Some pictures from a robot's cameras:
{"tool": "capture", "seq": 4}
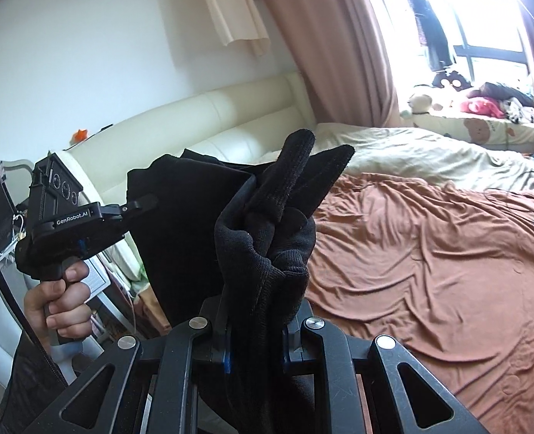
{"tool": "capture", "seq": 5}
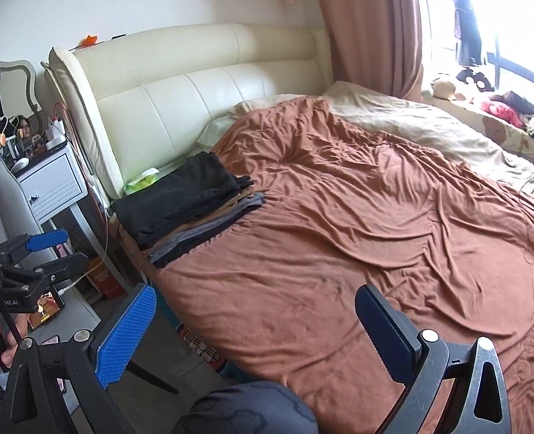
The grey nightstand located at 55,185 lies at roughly 63.0 cm from the camera.
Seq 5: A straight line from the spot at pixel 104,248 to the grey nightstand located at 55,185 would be 35.8 cm long.
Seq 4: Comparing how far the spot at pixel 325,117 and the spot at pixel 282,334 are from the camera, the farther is the spot at pixel 325,117.
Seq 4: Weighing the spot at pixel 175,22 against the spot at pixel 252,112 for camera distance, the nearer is the spot at pixel 175,22.
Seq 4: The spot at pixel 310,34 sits 141.8 cm from the camera.
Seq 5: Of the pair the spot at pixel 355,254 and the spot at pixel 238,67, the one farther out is the spot at pixel 238,67.
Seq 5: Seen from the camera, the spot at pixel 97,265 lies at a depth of 97.2 cm.
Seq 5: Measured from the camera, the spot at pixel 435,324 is 35.2 cm away.
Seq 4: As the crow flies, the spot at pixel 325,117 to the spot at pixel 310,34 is 67.8 cm.
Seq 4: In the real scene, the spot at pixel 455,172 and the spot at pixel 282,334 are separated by 117.7 cm, point to point.
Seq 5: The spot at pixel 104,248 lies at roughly 88.5 cm from the camera.
